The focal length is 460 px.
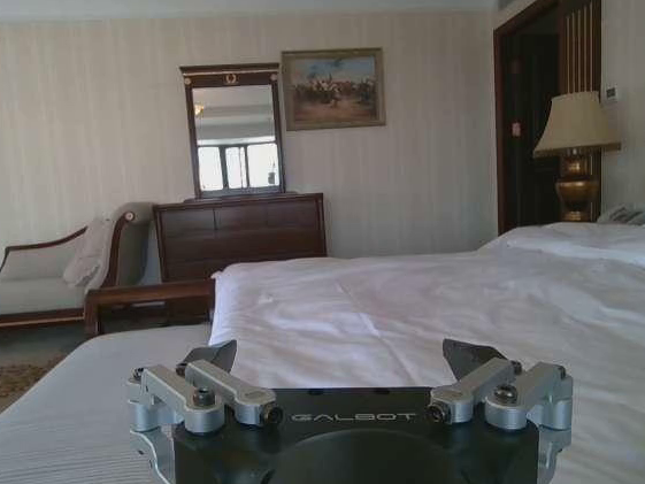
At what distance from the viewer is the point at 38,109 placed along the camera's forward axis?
330.0cm

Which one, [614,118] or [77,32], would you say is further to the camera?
[77,32]

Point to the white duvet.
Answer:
(406, 309)

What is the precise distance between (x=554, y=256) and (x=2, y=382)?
2.654 m

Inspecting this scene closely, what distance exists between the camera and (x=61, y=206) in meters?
3.376

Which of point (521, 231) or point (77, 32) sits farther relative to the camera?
point (77, 32)

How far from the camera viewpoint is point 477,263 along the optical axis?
4.537 ft

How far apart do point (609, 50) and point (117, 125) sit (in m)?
3.272

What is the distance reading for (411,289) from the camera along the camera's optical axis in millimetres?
1100

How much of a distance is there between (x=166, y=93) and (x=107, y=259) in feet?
4.628

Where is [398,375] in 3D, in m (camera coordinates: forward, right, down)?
(0.602, 0.101, 0.178)

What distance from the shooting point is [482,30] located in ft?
12.245

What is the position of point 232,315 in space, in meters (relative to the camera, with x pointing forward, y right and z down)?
(1.040, -0.206, 0.170)

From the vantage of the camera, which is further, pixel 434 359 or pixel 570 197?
pixel 570 197

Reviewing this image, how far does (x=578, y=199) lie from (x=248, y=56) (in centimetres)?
251.2

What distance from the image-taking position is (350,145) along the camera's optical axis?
365.8cm

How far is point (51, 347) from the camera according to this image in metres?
2.841

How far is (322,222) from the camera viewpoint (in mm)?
3182
